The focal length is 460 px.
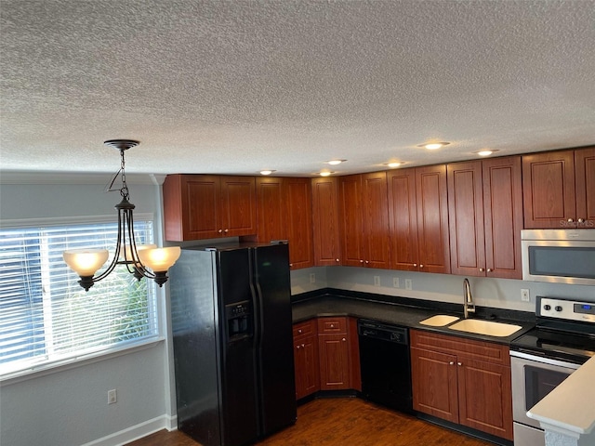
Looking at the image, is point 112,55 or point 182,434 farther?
point 182,434

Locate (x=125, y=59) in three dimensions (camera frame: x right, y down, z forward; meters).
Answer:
(-0.39, -0.37, 1.03)

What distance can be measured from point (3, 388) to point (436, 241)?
140 inches

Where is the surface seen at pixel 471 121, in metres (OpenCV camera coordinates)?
(0.76, -0.45, 2.01)

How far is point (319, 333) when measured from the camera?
4480 mm

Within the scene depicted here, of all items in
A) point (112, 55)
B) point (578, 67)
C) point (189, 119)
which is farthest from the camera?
point (189, 119)

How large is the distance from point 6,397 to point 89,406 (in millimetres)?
615

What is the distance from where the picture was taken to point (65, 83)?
1.18 metres

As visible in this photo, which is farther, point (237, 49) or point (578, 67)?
point (578, 67)

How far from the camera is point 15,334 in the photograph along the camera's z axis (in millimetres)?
3303

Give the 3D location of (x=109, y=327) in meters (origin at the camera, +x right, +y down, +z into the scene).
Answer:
(-1.56, 0.87, 3.80)

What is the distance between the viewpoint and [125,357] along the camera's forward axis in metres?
3.88

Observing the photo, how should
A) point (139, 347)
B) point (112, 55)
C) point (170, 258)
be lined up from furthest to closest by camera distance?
1. point (139, 347)
2. point (170, 258)
3. point (112, 55)

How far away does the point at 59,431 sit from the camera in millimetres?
3504

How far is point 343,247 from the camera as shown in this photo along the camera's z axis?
4832 mm

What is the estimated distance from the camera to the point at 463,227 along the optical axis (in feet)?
12.7

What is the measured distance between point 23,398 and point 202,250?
1.65 meters

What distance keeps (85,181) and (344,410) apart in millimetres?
2989

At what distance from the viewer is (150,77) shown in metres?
1.17

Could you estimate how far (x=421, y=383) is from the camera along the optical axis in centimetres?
391

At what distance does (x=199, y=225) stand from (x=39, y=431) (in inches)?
76.2

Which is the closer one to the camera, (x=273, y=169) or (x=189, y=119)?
(x=189, y=119)

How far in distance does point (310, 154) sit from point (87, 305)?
2215 millimetres
